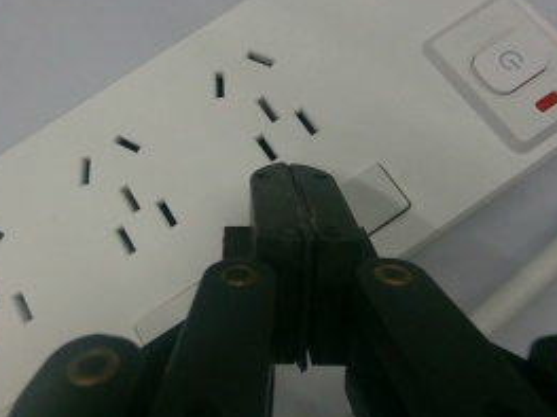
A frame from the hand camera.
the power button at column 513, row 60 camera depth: 121 millimetres
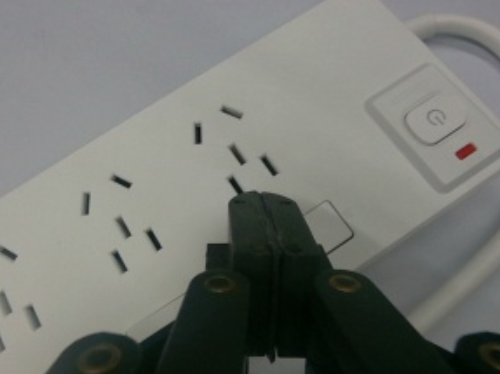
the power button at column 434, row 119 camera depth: 122 millimetres
